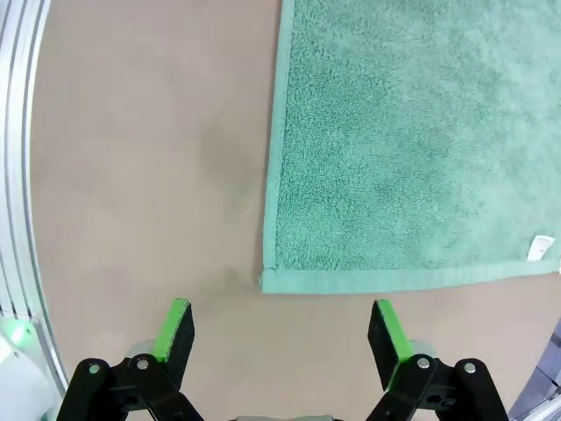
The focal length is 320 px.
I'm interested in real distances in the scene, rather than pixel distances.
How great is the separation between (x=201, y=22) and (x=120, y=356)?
23.8cm

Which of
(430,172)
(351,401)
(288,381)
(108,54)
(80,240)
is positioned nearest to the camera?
(108,54)

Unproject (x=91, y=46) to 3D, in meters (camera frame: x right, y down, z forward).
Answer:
(-0.116, -0.105, 0.149)

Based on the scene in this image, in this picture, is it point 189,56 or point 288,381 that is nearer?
point 189,56

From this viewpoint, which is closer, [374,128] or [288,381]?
[374,128]

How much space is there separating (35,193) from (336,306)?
0.740ft

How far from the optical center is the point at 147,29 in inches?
6.08

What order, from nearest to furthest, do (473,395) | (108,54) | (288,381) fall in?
(473,395), (108,54), (288,381)

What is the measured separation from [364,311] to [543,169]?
0.226 meters

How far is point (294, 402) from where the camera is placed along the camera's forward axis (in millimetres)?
244

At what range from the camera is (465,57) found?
0.190 metres

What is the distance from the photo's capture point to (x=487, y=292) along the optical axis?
0.831 feet

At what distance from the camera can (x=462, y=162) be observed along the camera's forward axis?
0.210 metres

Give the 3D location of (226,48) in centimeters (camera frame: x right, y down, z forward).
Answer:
(-3.2, -9.9, 16.7)

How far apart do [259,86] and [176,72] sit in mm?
50

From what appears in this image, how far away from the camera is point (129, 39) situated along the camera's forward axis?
0.154 meters

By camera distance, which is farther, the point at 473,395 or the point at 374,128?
the point at 374,128

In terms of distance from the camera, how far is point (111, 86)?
15.9cm

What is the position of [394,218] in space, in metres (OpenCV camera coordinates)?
(0.078, 0.001, 0.212)

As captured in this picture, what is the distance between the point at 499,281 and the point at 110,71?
35.9cm

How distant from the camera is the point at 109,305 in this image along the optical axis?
0.194 meters

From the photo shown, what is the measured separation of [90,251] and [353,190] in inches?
6.98

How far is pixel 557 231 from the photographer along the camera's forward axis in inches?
10.15
